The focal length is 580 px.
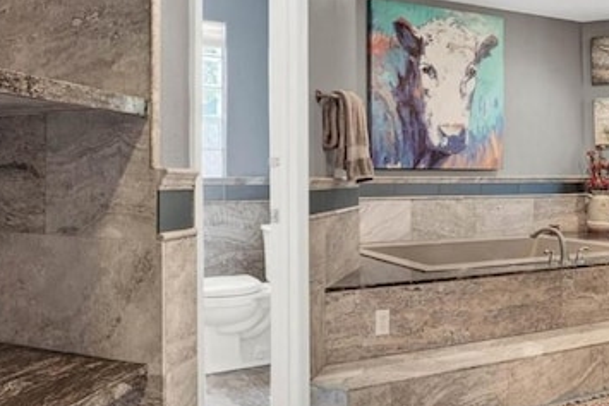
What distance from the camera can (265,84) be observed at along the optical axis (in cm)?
397

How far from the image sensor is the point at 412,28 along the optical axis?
4.39 meters

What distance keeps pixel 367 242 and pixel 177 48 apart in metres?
3.18

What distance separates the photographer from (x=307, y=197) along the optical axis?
2.38 meters

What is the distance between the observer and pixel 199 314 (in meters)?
1.14

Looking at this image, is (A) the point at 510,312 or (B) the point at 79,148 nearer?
(B) the point at 79,148

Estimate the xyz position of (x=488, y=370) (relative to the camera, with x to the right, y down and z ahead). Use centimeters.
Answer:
(83, 76, 270)

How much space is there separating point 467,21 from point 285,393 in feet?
11.4

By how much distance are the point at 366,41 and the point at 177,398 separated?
11.9ft

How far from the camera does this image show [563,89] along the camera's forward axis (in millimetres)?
5207

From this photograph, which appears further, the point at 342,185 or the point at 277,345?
the point at 342,185

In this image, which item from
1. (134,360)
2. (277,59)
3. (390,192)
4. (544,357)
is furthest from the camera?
(390,192)

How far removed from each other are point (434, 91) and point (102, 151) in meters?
3.83

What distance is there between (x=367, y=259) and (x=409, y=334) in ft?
2.46

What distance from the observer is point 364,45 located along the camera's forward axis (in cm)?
424

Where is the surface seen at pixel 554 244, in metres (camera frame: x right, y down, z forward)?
(1.93, 0.31, 4.53)

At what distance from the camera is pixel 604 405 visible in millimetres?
2902

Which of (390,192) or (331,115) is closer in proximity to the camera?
(331,115)

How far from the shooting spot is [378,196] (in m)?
4.31

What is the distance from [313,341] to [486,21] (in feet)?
11.2

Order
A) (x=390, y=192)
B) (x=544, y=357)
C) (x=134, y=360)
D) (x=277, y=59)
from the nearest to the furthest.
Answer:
(x=134, y=360)
(x=277, y=59)
(x=544, y=357)
(x=390, y=192)

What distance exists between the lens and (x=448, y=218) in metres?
4.61

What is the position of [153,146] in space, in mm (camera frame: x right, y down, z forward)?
(-256, -97, 966)
